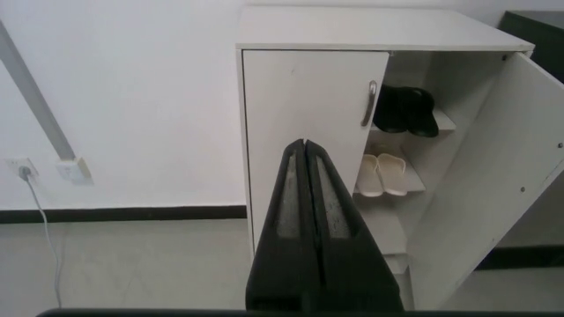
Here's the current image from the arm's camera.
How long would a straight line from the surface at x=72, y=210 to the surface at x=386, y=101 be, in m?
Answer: 1.114 m.
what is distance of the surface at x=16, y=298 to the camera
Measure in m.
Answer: 0.891 m.
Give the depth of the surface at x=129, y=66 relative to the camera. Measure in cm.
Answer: 73.0 cm.
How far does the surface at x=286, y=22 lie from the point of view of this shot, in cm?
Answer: 53.8 cm.
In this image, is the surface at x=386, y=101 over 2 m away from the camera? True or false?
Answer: False.
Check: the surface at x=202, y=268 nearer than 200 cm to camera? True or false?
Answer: True.
